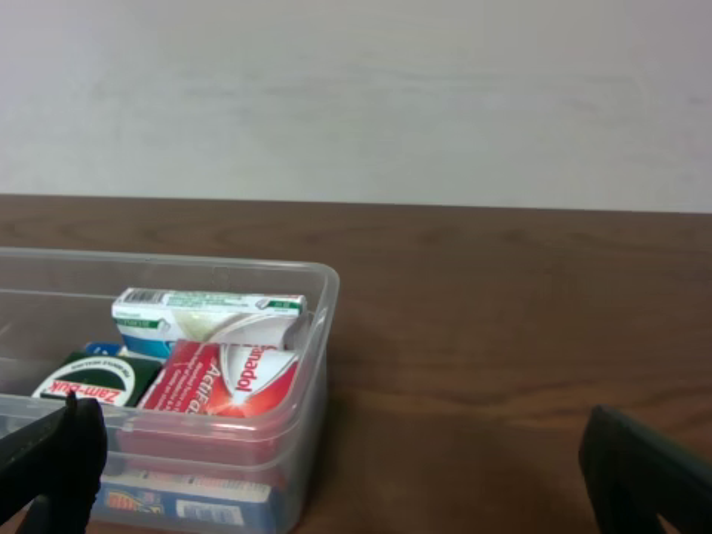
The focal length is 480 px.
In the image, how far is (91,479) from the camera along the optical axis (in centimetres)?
8.9

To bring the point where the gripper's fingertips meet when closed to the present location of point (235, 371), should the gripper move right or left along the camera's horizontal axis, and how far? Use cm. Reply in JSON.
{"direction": "left", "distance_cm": 6.2}

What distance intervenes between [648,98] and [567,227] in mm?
160

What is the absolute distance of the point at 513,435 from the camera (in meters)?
0.303

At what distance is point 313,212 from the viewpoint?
601 mm

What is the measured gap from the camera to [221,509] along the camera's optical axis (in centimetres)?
22.0

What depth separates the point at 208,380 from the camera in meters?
0.250

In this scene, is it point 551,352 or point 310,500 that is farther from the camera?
point 551,352

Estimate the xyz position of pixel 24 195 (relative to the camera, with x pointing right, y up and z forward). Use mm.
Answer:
(-475, 103, 670)

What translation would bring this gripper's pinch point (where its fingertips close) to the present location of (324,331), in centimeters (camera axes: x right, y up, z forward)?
(-1.4, 0.2, 15.1)

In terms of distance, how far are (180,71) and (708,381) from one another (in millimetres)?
593

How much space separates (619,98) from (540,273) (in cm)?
22.6

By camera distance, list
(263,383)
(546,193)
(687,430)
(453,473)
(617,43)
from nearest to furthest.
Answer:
(263,383)
(453,473)
(687,430)
(617,43)
(546,193)

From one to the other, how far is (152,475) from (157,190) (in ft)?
1.663

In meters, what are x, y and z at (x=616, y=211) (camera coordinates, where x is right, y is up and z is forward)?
(0.316, 0.068, 0.590)

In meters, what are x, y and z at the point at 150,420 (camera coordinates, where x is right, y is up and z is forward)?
(-0.084, -0.063, 0.194)

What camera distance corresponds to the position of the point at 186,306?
287 millimetres

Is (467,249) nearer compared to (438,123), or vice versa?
(467,249)

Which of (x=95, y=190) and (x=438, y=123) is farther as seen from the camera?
(x=95, y=190)

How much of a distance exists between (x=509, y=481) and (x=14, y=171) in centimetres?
73.9

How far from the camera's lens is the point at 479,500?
26.6 cm

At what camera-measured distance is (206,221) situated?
585 mm

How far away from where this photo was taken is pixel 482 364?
0.361 metres

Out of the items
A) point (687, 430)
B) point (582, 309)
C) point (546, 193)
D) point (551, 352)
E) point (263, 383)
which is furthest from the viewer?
point (546, 193)

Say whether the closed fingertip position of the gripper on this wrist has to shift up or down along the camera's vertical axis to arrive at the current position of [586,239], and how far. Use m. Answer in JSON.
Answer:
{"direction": "up", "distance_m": 0.064}

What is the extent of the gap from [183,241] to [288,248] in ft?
0.406

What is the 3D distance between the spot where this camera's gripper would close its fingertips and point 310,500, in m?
0.197
